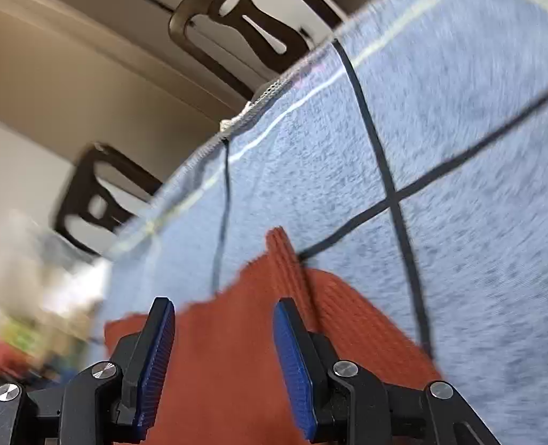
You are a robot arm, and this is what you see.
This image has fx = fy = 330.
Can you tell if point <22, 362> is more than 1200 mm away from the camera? No.
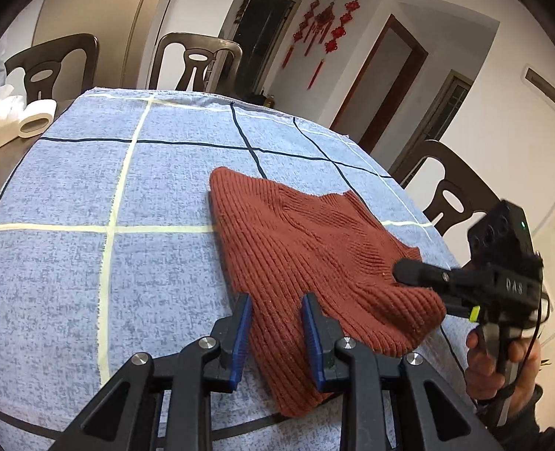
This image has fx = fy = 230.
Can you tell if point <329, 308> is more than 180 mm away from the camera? No.
